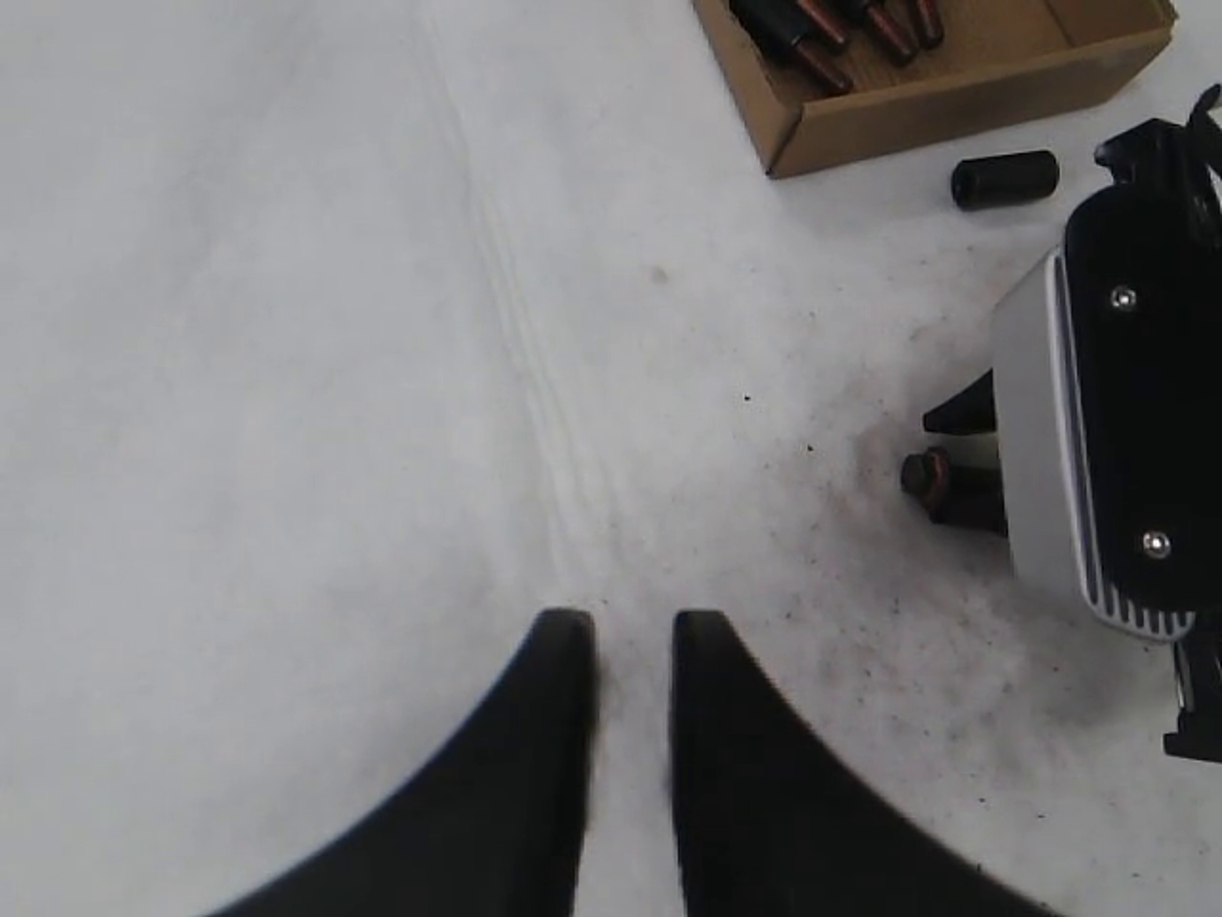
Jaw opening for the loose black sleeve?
About 1.9 cm.

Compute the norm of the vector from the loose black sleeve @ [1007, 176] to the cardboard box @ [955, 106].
About 3.2 cm.

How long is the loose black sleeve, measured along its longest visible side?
About 3.8 cm.

